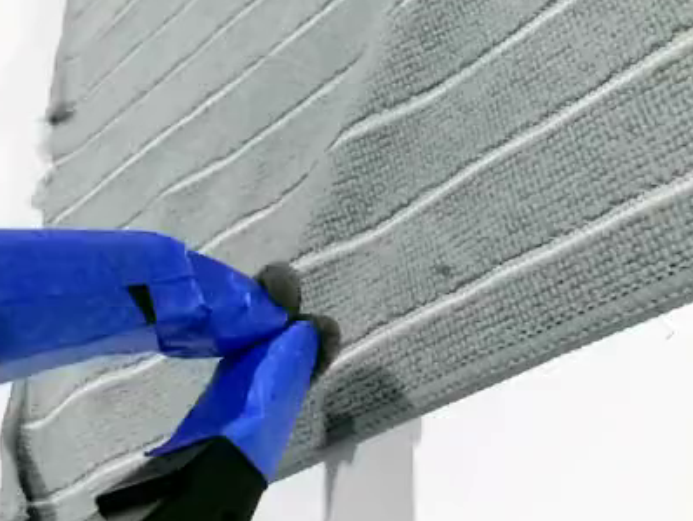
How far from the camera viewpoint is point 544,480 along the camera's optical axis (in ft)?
0.436

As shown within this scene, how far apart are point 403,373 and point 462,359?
14 millimetres

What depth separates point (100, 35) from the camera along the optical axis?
0.311 meters

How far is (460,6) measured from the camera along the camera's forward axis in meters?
0.182

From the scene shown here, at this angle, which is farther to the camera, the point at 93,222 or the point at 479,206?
the point at 93,222

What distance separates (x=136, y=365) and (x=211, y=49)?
10.3 cm

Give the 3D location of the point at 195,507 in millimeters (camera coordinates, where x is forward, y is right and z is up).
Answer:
(92, -17, -28)

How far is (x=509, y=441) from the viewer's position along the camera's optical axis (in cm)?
13.9

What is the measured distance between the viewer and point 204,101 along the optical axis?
24.2 cm

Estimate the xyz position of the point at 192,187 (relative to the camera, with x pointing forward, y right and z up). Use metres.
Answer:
(0.229, -0.044, 0.021)

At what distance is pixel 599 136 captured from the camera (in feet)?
0.480

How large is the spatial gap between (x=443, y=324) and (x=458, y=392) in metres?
0.014

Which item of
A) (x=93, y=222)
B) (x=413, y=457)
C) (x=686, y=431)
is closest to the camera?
(x=686, y=431)

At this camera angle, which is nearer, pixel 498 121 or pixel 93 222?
pixel 498 121

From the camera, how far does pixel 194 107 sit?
0.803 feet

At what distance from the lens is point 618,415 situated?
0.128m

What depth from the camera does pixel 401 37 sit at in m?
0.192

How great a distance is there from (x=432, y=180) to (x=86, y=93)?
0.594 feet

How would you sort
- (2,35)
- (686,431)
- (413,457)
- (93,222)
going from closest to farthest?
(686,431)
(413,457)
(93,222)
(2,35)

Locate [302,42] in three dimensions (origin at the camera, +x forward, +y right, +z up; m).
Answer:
(0.219, -0.012, 0.061)

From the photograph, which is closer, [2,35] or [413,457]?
[413,457]

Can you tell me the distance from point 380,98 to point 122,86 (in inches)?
5.10

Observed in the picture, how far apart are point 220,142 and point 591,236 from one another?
0.122 meters
